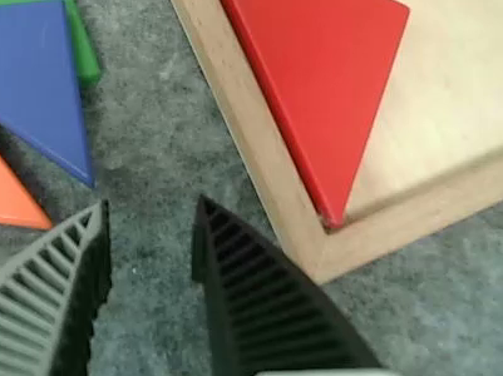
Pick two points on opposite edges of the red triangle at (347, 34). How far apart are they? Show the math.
Real size ≈ 4.6 cm
Endpoints: (256, 76), (408, 7)
Size in the image = √((408 - 256)² + (76 - 7)²) = 167 px
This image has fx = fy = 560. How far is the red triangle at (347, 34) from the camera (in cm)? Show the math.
Distance from the camera = focal length × real size / size in the image = 560 × 4.6 / 167 = 15.4 cm
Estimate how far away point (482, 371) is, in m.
0.14
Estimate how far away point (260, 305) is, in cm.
9.3
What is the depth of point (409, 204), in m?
0.14
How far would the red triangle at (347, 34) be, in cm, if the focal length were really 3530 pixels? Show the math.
Distance from the camera = focal length × real size / size in the image = 3530 × 4.6 / 167 = 97.2 cm
